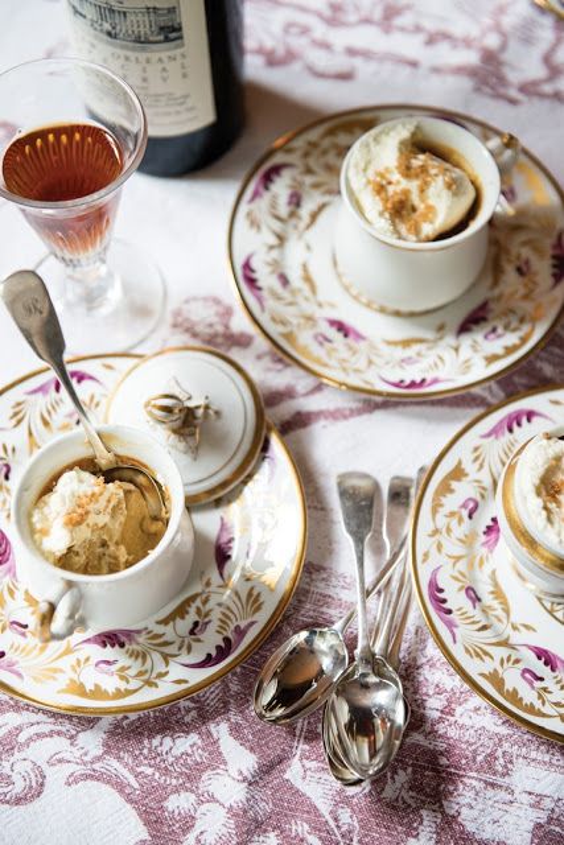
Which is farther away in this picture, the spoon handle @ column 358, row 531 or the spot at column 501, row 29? the spot at column 501, row 29
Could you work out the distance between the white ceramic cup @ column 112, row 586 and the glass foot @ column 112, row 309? around 18.1 centimetres
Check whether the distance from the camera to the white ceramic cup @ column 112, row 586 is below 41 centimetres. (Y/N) N
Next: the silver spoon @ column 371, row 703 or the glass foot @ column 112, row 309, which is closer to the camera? the silver spoon
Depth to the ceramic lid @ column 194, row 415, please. around 65.3 centimetres
